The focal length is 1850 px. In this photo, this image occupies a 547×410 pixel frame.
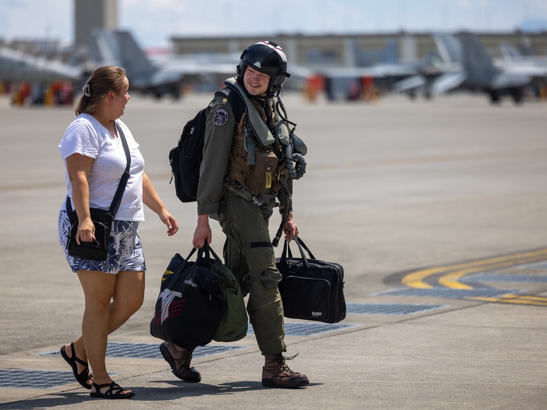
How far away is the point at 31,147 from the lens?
170ft

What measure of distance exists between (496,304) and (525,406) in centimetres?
576

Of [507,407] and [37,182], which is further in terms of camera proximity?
[37,182]

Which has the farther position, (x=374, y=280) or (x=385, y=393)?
(x=374, y=280)

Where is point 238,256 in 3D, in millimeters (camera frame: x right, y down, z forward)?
(-203, 296, 10726)

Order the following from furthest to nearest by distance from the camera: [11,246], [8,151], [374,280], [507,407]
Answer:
[8,151]
[11,246]
[374,280]
[507,407]

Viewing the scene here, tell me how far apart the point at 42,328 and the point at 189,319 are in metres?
3.56

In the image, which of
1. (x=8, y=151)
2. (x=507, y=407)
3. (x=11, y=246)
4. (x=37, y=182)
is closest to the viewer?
(x=507, y=407)

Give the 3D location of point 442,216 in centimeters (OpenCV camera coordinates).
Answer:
(241, 17, 2638)

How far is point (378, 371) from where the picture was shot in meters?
11.1

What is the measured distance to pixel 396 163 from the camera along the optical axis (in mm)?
43730

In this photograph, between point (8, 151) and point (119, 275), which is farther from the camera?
point (8, 151)

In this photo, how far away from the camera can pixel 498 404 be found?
9653 millimetres

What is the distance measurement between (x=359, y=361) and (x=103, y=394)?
7.48 ft

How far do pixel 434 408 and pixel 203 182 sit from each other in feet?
6.33

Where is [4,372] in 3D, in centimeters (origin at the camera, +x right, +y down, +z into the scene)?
(-161, 100, 1108)

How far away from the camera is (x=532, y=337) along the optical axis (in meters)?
12.9

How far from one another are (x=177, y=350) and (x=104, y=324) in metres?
0.83

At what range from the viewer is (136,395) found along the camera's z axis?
33.1 feet

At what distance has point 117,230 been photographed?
9950 millimetres

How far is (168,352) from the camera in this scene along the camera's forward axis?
428 inches

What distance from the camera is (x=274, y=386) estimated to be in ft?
34.3

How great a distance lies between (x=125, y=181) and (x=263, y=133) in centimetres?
91
